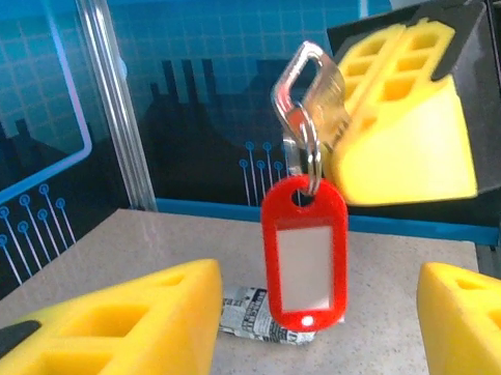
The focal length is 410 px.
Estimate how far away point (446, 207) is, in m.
0.71
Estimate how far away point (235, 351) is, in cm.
49.5
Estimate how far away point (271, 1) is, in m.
0.66
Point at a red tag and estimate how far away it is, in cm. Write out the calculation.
Location: (304, 235)
Edge pixels: (265, 253), (346, 253)
Size in the image = 346 − 265 = 81 px
Physical size ≈ 1.9 cm
Depth = focal length × physical size ÷ size in the image = 410 × 1.9 ÷ 81 = 9.6 cm
